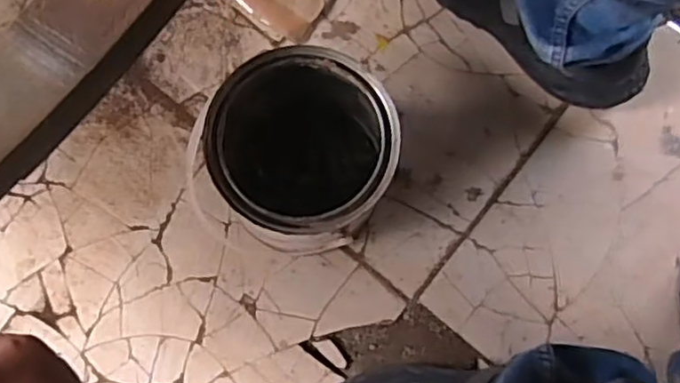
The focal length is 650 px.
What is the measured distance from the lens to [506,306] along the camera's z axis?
62.2cm

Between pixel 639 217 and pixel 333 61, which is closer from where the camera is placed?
pixel 333 61

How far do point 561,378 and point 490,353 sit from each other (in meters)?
0.17

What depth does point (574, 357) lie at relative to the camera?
0.48 metres

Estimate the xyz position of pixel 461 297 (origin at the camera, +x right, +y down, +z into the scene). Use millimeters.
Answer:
(112, 98, 623)

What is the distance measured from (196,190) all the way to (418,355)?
26.4 centimetres

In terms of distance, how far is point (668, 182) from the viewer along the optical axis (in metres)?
0.65

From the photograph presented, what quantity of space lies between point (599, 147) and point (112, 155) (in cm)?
48.6

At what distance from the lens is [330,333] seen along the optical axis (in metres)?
0.62

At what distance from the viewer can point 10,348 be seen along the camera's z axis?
0.30m

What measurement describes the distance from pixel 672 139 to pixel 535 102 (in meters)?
0.14

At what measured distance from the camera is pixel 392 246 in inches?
24.88

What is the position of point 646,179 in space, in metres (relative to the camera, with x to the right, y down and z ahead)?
(0.297, -0.014, 0.650)

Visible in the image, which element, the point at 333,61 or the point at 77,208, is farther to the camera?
the point at 77,208

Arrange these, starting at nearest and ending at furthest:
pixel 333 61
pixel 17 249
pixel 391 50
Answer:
pixel 333 61 < pixel 17 249 < pixel 391 50

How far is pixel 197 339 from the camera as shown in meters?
0.61

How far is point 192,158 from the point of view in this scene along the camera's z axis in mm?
631

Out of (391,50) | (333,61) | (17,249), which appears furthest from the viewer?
(391,50)

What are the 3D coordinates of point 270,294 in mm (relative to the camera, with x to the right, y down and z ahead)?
(-68, 97, 621)

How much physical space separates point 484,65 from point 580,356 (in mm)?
313

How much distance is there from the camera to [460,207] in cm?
64.1

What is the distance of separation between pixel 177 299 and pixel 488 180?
1.059ft
